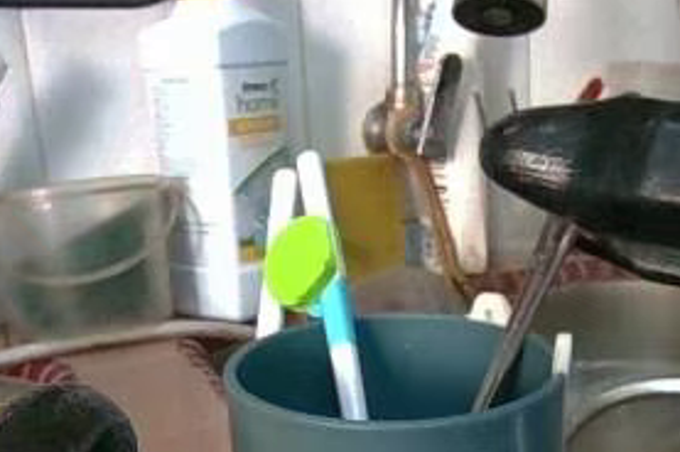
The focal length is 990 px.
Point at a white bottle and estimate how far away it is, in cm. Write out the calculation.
Pixel: (214, 60)
Opposite edges: (158, 146), (286, 128)
Apparent size = sqrt((286 - 158)**2 + (146 - 128)**2) = 129 px
Physical size ~ 8.4 cm
Distance from the camera = focal length * physical size / apparent size = 990 * 8.4 / 129 = 64.5 cm
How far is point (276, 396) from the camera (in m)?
0.256
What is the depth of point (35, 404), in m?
0.092
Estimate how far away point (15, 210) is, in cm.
57.2
